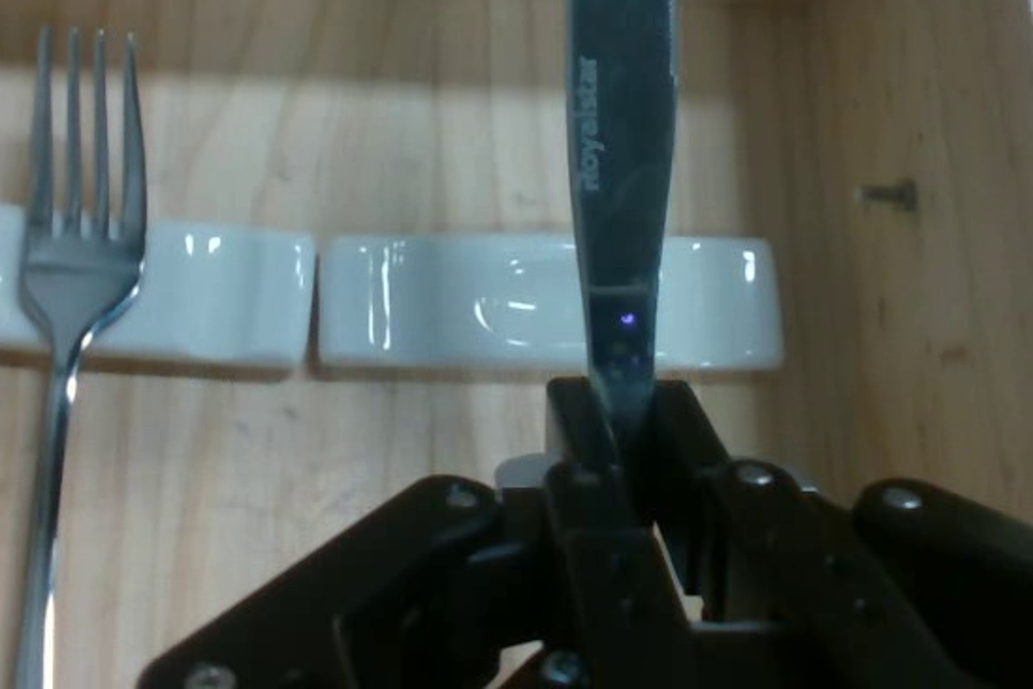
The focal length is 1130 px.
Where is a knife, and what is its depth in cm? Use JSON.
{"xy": [619, 106], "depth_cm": 16.8}
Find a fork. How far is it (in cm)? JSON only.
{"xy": [74, 273], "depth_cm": 26.4}
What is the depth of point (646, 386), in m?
0.173
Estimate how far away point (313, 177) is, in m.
0.291
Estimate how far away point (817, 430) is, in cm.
28.6
